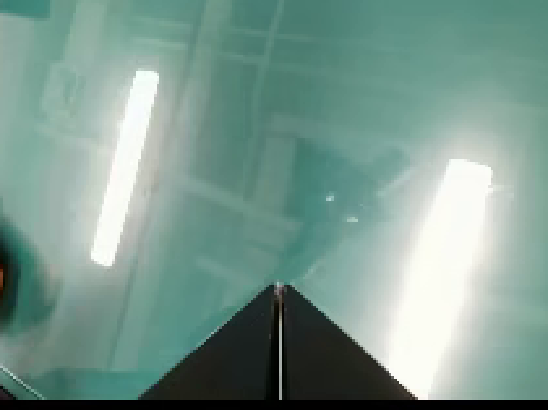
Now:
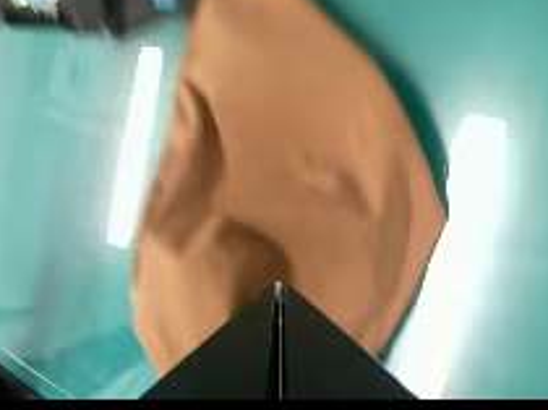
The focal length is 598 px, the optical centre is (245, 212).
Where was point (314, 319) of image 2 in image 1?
on the gripper
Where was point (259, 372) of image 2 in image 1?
on the gripper
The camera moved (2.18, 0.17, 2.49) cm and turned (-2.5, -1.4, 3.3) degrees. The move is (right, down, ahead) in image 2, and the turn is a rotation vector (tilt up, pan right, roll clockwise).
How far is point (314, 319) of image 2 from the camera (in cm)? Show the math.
In image 1: it moves with the camera, so can't triangulate
Depth ≈ 14.2 cm
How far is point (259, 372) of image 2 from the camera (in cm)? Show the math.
In image 1: it moves with the camera, so can't triangulate
Depth ≈ 11.4 cm
